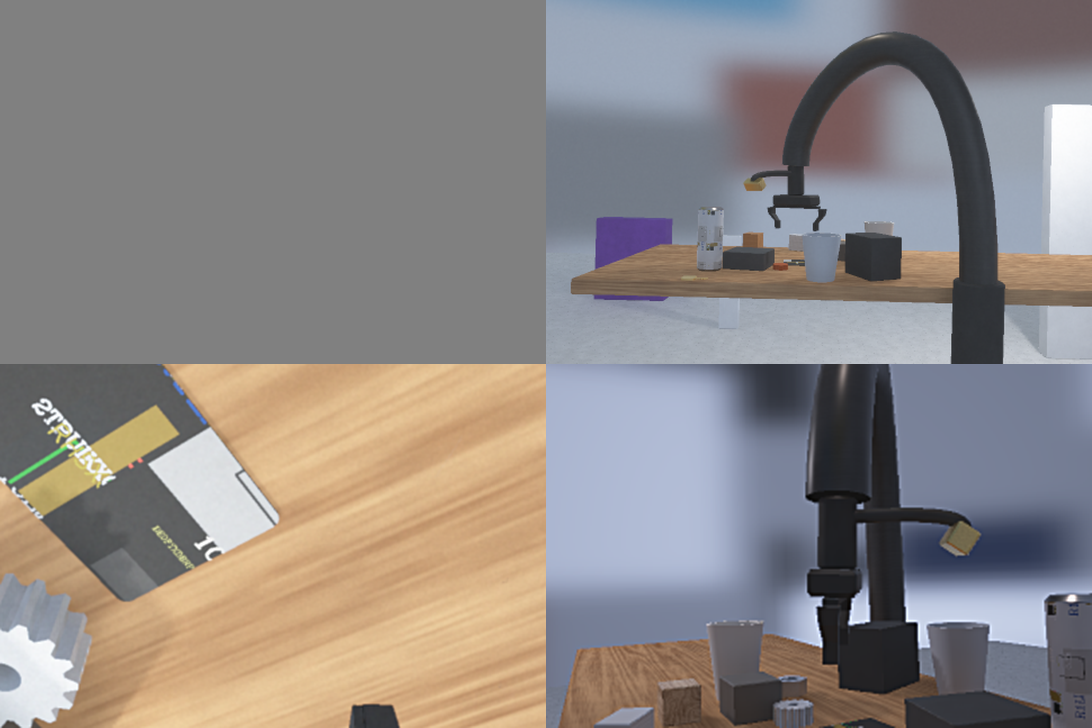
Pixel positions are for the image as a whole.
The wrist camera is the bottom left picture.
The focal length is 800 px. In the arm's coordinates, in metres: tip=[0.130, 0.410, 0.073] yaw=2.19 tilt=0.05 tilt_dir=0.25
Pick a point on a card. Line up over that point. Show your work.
Card: at (89, 427)
Where the gripper would land: (125, 487)
Offset right in the picture ~ -0.009 m
Offset up in the picture ~ 0.017 m
Picture right, in the arm's axes = (cos(yaw), sin(yaw)) = (cos(2.19), sin(2.19)) = (-0.580, 0.814)
Picture up, in the arm's axes = (-sin(yaw), cos(yaw)) = (-0.814, -0.580)
Move = offset right * picture right + offset up * picture up = -0.009 * (-0.580, 0.814) + 0.017 * (-0.814, -0.580) = (-0.009, -0.017) m
New position = tip + move = (0.130, 0.410) + (-0.009, -0.017) = (0.121, 0.393) m
Length of the move = sqrt((-0.009)**2 + (-0.017)**2) = 0.019 m
Already lined up (within 0.02 m)? 0.019 < 0.02, so yes
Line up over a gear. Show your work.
Gear: at (11, 638)
Where the gripper would land: (125, 487)
Offset right in the picture ~ -0.030 m
Offset up in the picture ~ -0.037 m
Picture right, in the arm's axes = (cos(yaw), sin(yaw)) = (cos(2.19), sin(2.19)) = (-0.580, 0.814)
Picture up, in the arm's axes = (-sin(yaw), cos(yaw)) = (-0.814, -0.580)
Move = offset right * picture right + offset up * picture up = -0.030 * (-0.580, 0.814) + (-0.037) * (-0.814, -0.580) = (0.048, -0.003) m
New position = tip + move = (0.130, 0.410) + (0.048, -0.003) = (0.178, 0.407) m
Length of the move = sqrt(0.048**2 + (-0.003)**2) = 0.048 m
Already lined up (within 0.02 m)? 0.048 >= 0.02, so no
